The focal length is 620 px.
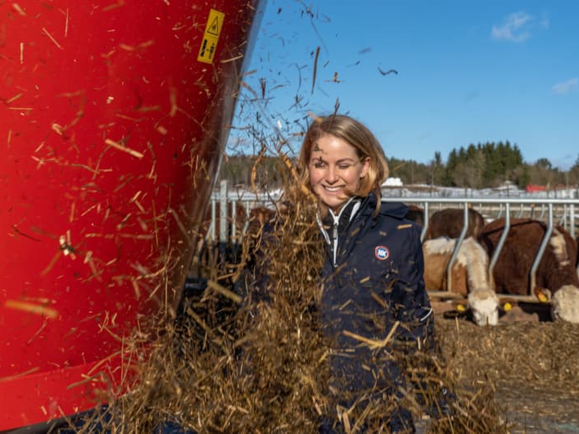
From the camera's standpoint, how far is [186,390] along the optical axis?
5.49 ft

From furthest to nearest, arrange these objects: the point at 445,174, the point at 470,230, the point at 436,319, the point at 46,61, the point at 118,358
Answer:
the point at 445,174, the point at 470,230, the point at 436,319, the point at 118,358, the point at 46,61

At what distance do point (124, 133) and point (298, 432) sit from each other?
3.06ft

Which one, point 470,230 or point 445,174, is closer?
point 470,230

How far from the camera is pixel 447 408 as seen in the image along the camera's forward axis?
6.16 feet

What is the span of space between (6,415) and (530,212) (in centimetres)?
1496

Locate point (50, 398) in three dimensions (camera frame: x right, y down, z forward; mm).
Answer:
(-639, 484, 1634)

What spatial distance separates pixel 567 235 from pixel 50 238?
7573 mm

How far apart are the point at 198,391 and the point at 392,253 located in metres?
0.86

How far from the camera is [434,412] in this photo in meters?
1.87

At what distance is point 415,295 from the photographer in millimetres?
2172

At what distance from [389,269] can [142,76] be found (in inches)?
41.9

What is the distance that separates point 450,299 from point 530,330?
5.02 feet

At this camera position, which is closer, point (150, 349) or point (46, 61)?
point (46, 61)

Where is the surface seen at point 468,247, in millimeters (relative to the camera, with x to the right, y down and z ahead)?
(2217, 382, 7671)

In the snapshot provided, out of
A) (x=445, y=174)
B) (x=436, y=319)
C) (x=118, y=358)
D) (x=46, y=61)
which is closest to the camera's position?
(x=46, y=61)

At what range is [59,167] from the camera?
4.95ft

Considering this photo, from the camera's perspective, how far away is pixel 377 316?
2.01 meters

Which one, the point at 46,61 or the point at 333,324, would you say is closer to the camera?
the point at 46,61

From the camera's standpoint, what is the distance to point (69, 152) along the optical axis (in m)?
1.52

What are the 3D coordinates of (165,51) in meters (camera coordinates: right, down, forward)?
(-0.33, -0.44, 1.61)

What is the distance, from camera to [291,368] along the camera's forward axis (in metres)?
1.76

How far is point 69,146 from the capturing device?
151 cm
